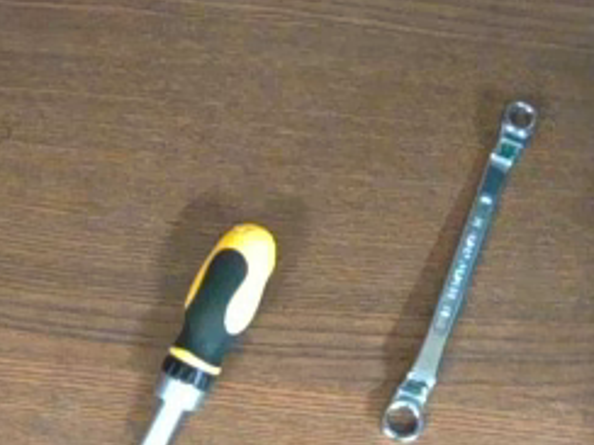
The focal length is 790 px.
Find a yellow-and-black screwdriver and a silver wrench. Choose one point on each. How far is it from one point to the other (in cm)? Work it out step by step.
Yellow-and-black screwdriver: at (234, 273), depth ≈ 33.8 cm
Silver wrench: at (402, 424), depth ≈ 35.8 cm
Offset in the image plane ≈ 10.2 cm
Depth offset = 35.8 - 33.8 = 2.0 cm
Distance = sqrt(offset in the image plane^2 + depth offset^2) = sqrt(10.2^2 + 2.0^2) = 10.4 cm
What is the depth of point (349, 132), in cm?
37.8
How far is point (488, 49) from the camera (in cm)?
38.3
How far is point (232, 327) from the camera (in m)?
0.34
